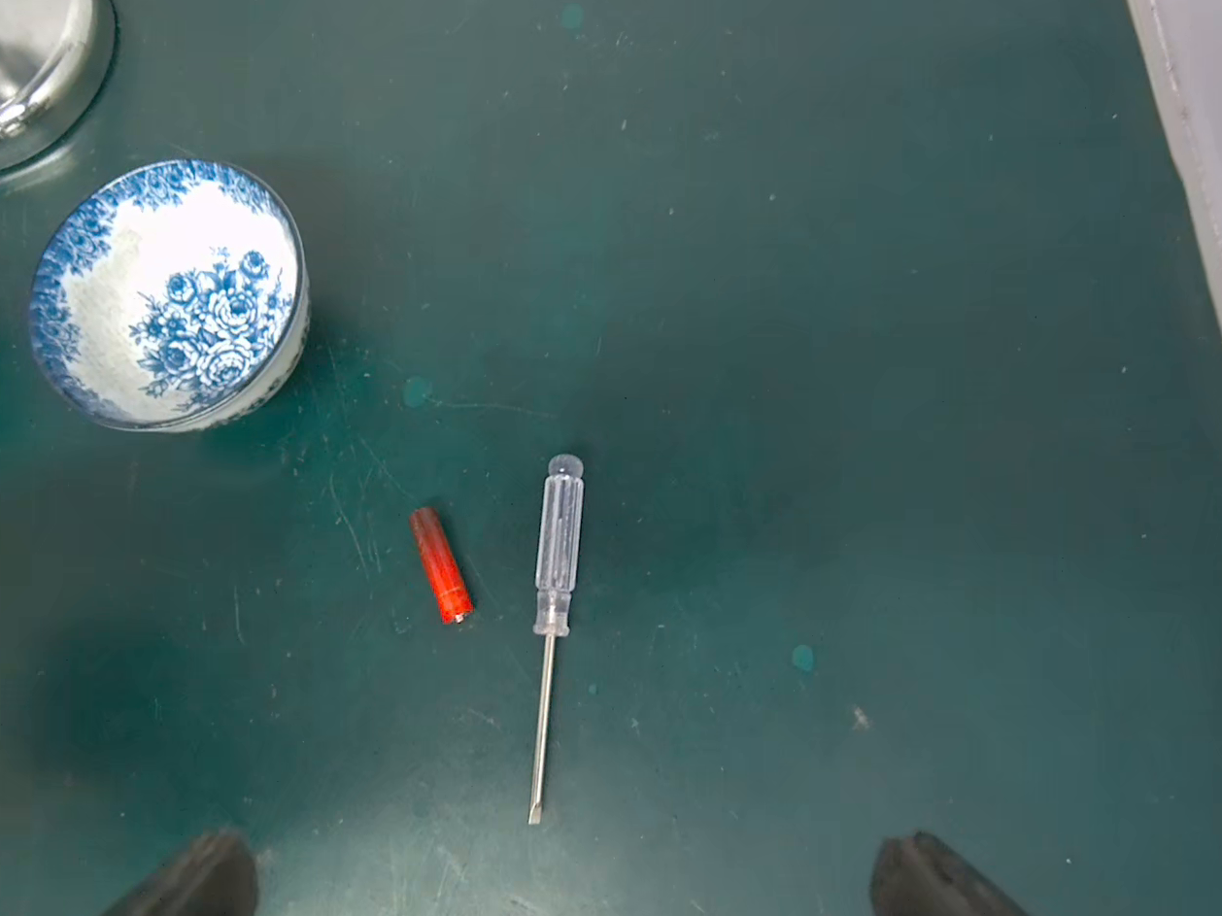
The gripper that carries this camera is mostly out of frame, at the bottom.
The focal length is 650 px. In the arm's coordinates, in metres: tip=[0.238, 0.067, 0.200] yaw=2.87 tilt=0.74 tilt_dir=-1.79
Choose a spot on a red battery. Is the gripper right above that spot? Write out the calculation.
Red battery: at (428, 533)
Spot straight below the gripper: (570, 762)
Offset right in the image ≈ -0.065 m
Offset up in the image ≈ 0.092 m
Image right, in the arm's axes = (cos(yaw), sin(yaw)) = (cos(2.87), sin(2.87)) = (-0.963, 0.268)
Image up, in the arm's axes = (-sin(yaw), cos(yaw)) = (-0.268, -0.963)
Move = offset right · image right + offset up · image up = -0.065 · (-0.963, 0.268) + 0.092 · (-0.268, -0.963) = (0.038, -0.106) m
Target = tip + move = (0.238, 0.067) + (0.038, -0.106) = (0.276, -0.039) m
Length of the move = √(0.038² + (-0.106)²) = 0.113 m
Lined up (within 0.02 m)? 0.113 ≥ 0.02, so no
